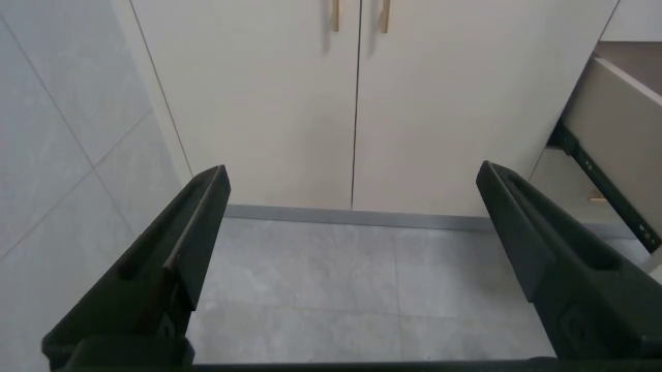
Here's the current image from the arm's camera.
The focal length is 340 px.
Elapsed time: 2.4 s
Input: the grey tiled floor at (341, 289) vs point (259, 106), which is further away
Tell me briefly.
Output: The grey tiled floor at (341, 289) lies farther out.
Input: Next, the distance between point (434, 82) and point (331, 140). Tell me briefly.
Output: About 25.1 centimetres apart.
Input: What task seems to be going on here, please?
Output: Possibly opening or closing a drawer
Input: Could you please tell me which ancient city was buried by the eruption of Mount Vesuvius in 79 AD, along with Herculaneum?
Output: Pompeii was buried by that eruption.
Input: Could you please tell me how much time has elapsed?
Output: 2.4 s
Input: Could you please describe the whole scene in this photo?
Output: A dark two-fingered gripper is held open in front of a pair of pale cabinet doors with slim gold-toned handles. The floor is covered in grey tiles, and a grey tiled surface rises on the left. On the right, a drawer has been pulled open, showing its dark metal runner.
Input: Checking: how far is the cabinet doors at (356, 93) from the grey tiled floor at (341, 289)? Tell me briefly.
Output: ~49.6 centimetres
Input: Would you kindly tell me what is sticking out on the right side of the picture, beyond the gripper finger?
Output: An open drawer
